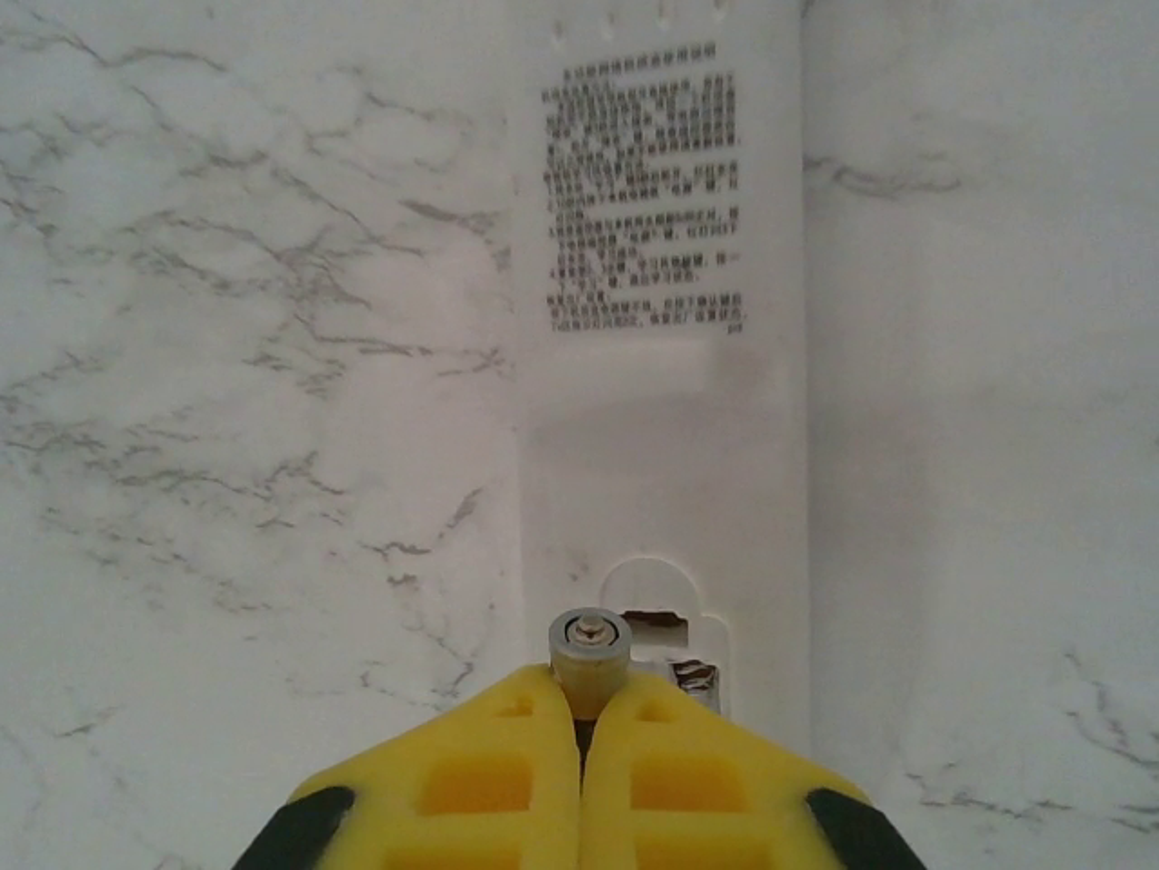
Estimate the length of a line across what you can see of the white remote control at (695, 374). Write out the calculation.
True size ≈ 4.6 cm
Edge pixels: (518, 378), (803, 373)
Size in pixels = √((803 - 518)² + (378 - 373)²) = 285 px
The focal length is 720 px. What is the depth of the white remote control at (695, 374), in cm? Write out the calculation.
Distance from the camera = focal length · true size / size in pixels = 720 · 4.6 / 285 = 11.6 cm
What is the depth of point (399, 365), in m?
0.147
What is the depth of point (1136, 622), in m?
0.112
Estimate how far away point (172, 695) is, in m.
0.170
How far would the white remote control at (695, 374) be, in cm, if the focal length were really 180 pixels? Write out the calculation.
Distance from the camera = focal length · true size / size in pixels = 180 · 4.6 / 285 = 2.9 cm
